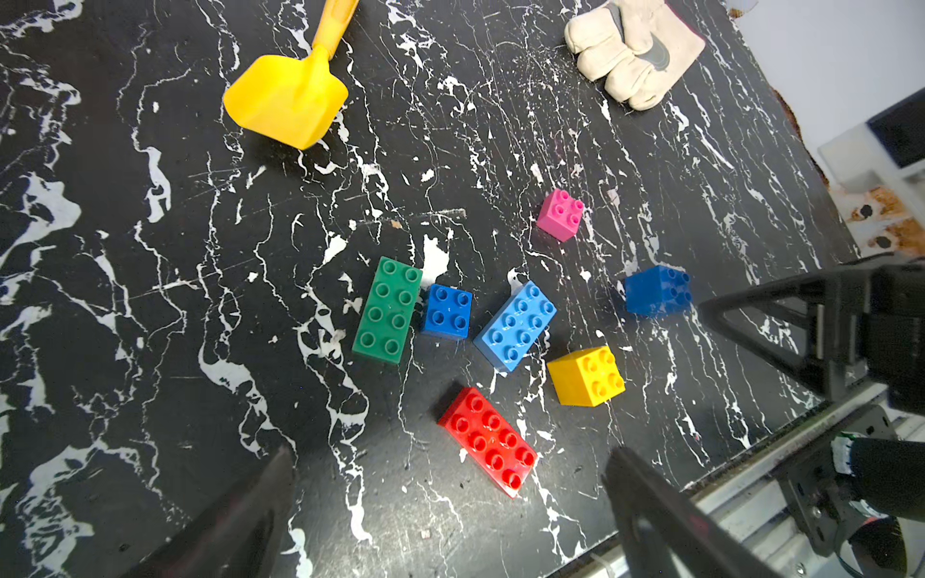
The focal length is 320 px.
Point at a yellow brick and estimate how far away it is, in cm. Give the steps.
Position in the image: (587, 374)
Endpoints: (555, 390), (617, 366)
Span in pixels = sqrt((617 - 555)**2 + (390 - 366)**2) = 66 px
Physical span ~ 4.8 cm
Depth = focal length * physical span / span in pixels = 320 * 4.8 / 66 = 23.3 cm
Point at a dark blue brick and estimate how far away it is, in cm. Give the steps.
Position in the image: (446, 310)
Endpoints: (444, 337), (453, 288)
Span in pixels = sqrt((453 - 444)**2 + (337 - 288)**2) = 50 px
Physical span ~ 3.4 cm
Depth = focal length * physical span / span in pixels = 320 * 3.4 / 50 = 21.8 cm
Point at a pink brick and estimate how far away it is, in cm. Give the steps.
Position in the image: (560, 213)
Endpoints: (542, 203), (578, 226)
Span in pixels = sqrt((578 - 542)**2 + (226 - 203)**2) = 43 px
Physical span ~ 3.6 cm
Depth = focal length * physical span / span in pixels = 320 * 3.6 / 43 = 26.8 cm
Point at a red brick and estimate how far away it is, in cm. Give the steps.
Position in the image: (488, 440)
Endpoints: (470, 454), (505, 420)
Span in pixels = sqrt((505 - 470)**2 + (454 - 420)**2) = 49 px
Physical span ~ 3.1 cm
Depth = focal length * physical span / span in pixels = 320 * 3.1 / 49 = 20.2 cm
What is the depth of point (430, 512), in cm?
20.8
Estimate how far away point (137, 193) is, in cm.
20.6
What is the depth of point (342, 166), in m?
0.255
